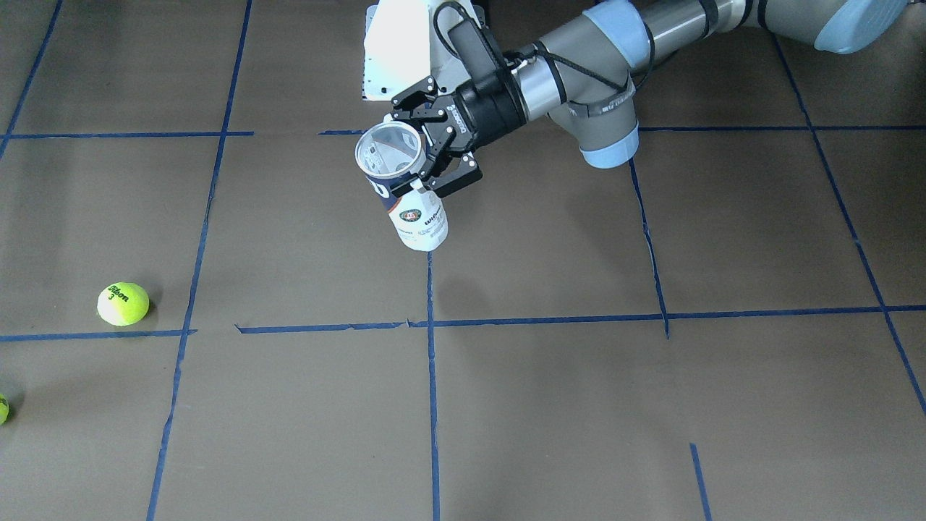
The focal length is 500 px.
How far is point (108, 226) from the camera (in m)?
0.88
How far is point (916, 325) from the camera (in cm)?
87.6
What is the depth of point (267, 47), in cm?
106.9
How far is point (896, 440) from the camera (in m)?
0.79
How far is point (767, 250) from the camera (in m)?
0.92
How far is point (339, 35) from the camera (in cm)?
109.0
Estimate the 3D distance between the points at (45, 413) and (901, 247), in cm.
148.2
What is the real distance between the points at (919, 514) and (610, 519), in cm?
47.0
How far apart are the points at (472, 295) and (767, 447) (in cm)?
52.1
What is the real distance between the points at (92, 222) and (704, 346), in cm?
108.6
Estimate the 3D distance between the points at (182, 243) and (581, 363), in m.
0.71
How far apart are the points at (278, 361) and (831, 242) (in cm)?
101.0
